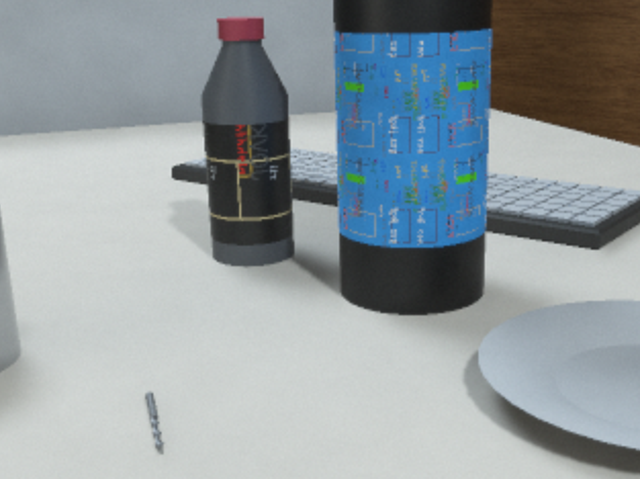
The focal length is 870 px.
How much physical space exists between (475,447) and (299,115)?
3.105 ft

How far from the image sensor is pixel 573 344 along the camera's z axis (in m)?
0.432

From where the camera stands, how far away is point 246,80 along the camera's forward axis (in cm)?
56.3

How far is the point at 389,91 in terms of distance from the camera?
1.519ft

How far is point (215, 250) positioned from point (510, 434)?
0.294 metres

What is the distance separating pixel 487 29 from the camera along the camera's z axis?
1.554 ft

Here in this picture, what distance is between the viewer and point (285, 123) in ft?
1.911

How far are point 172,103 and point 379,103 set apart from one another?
786 millimetres

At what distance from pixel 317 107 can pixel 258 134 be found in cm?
71.8

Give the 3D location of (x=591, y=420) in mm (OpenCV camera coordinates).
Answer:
(110, 73, 348)

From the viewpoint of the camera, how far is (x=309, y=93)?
4.151ft

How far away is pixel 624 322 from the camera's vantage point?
0.447m

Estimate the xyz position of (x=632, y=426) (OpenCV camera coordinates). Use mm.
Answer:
(129, 77, 356)

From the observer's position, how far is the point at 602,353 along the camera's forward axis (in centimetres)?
42.7
